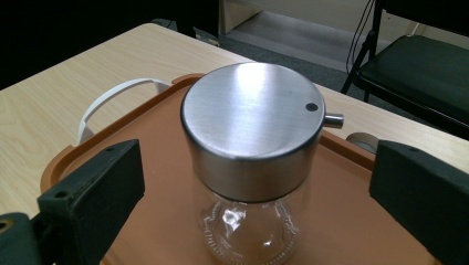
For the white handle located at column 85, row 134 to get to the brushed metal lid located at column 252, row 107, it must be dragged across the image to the right.
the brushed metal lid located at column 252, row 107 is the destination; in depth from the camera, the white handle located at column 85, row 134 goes closer
